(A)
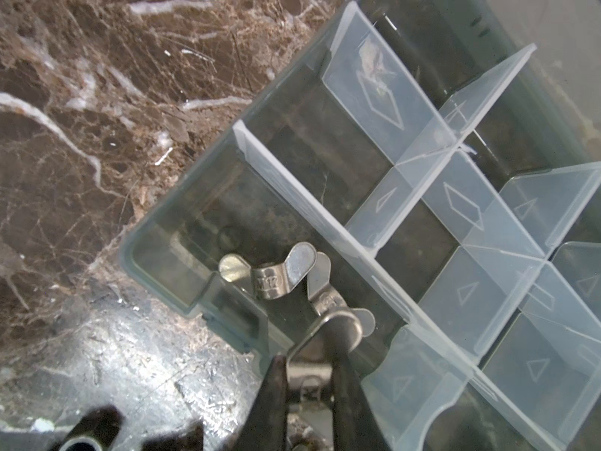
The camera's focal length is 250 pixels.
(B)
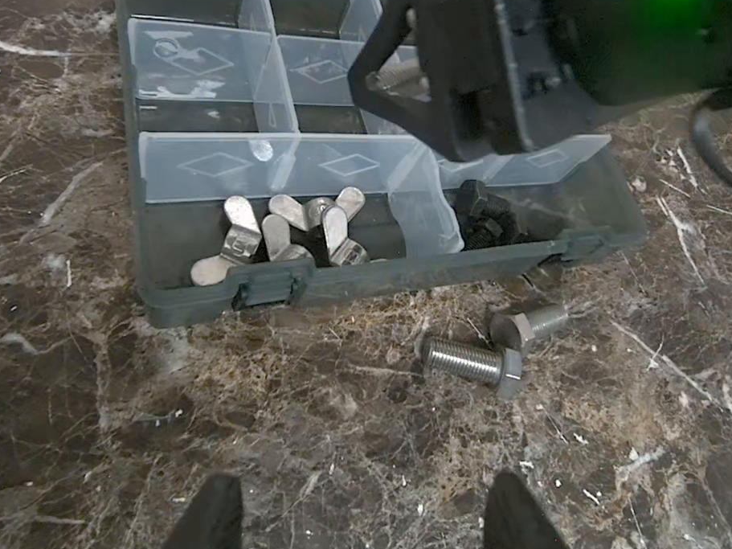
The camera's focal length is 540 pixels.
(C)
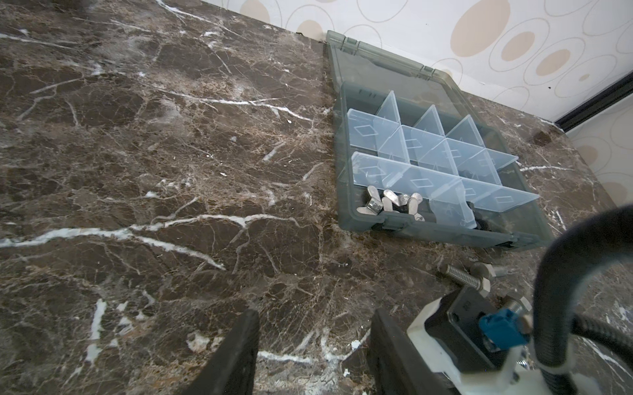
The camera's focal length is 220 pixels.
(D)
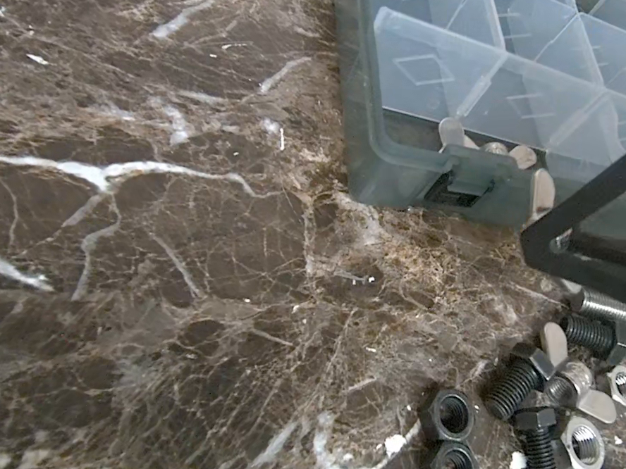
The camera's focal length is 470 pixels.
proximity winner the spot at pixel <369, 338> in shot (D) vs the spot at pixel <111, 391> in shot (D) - the spot at pixel <111, 391> in shot (D)
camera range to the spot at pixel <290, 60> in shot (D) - 272 millimetres
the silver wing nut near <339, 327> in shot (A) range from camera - 88 millimetres
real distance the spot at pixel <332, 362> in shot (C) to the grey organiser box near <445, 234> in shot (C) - 178 millimetres
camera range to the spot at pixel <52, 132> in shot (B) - 274 millimetres
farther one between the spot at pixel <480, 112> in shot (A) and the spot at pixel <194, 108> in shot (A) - the spot at pixel <194, 108> in shot (A)
